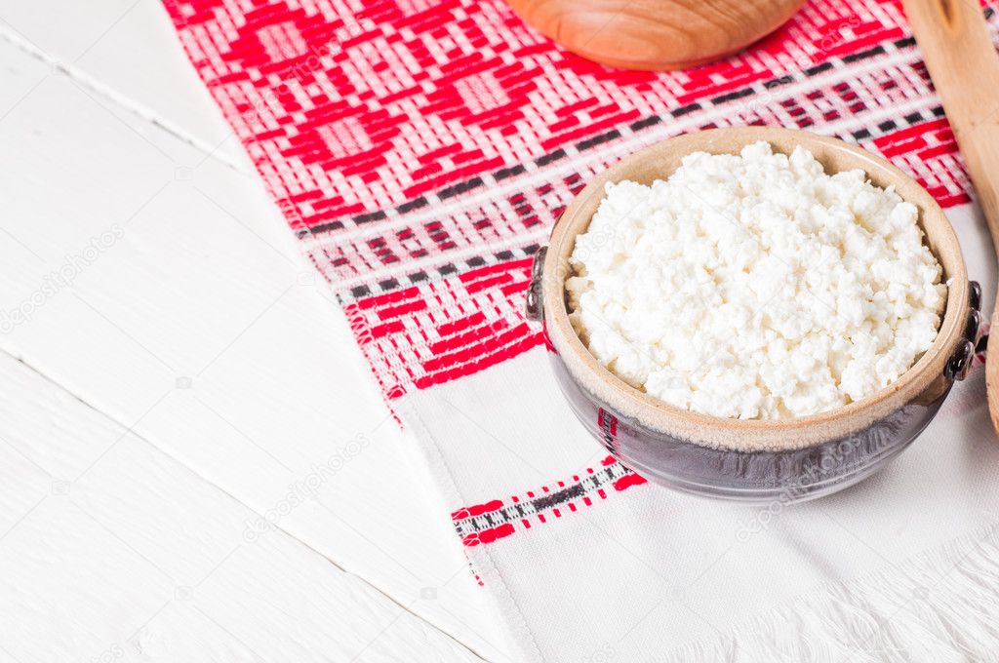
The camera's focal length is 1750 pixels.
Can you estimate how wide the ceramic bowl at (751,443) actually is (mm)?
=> 127 millimeters.
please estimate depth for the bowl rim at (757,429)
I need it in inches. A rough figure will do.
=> 20 inches.
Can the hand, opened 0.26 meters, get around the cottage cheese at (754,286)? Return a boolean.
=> True
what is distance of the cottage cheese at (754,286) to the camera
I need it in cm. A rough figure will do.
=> 54 centimeters.
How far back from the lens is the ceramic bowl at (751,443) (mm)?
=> 516 millimeters.
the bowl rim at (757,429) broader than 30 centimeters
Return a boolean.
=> False
